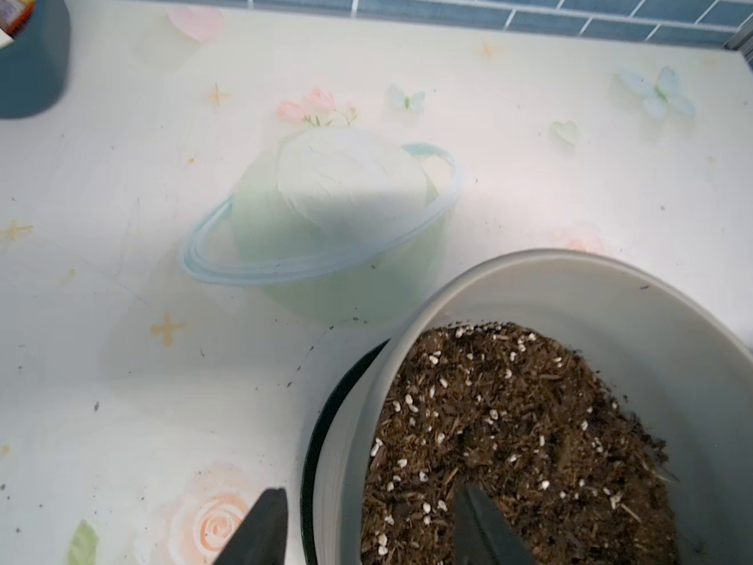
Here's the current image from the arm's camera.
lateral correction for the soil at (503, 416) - Right.
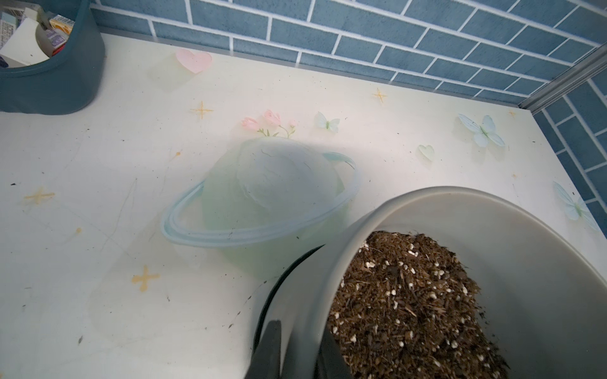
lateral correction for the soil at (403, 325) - Right.
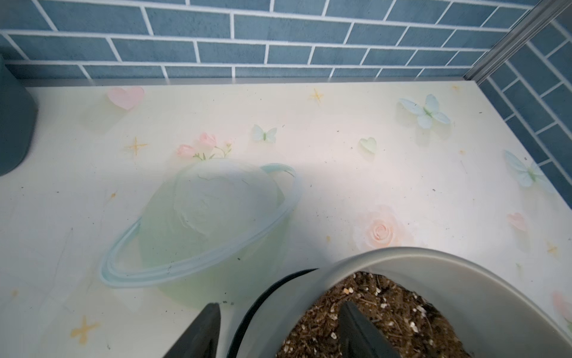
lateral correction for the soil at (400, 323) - Right.
